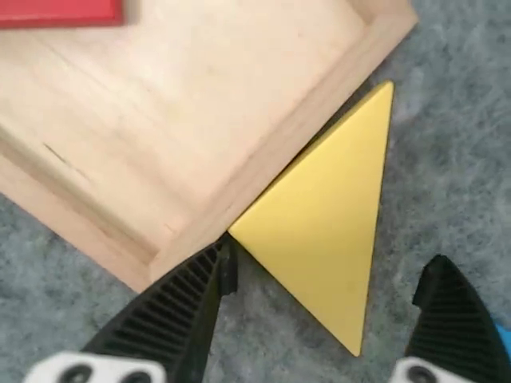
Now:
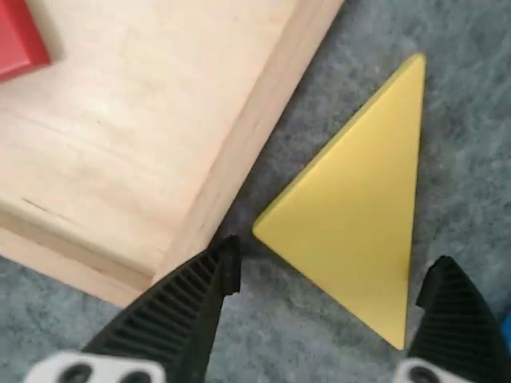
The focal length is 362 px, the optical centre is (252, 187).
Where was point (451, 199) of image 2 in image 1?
[426, 219]
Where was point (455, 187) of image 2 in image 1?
[431, 209]
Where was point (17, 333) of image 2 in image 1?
out of view
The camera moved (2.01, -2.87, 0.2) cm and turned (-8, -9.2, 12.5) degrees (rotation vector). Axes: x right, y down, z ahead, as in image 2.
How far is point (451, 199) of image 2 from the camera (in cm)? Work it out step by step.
Match in image 1: (426, 219)
Lens distortion: small
Without the rotation = (426, 219) rotated by (8, 9.2, -12.5) degrees = (502, 120)
Disparity in y = 120 − 199 = -79 px
Pixels from centre = 120 − 187 = -67 px
Depth = (focal length × move down − pixels from centre × move ahead) ÷ disparity = (362 × (-2.87) − (-67) × 0.2) ÷ (-79) = (-1038.94 − (-13.4)) ÷ (-79) = -1025.54 ÷ (-79) = 13.0 cm
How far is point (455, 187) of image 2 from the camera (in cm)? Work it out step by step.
Match in image 1: (431, 209)
Lens distortion: small
Without the rotation = (431, 209) rotated by (8, 9.2, -12.5) degrees = (507, 108)
Disparity in y = 108 − 187 = -79 px
Pixels from centre = 108 − 187 = -79 px
Depth = (focal length × move down − pixels from centre × move ahead) ÷ disparity = (362 × (-2.87) − (-79) × 0.2) ÷ (-79) = (-1038.94 − (-15.8)) ÷ (-79) = -1023.14 ÷ (-79) = 13.0 cm
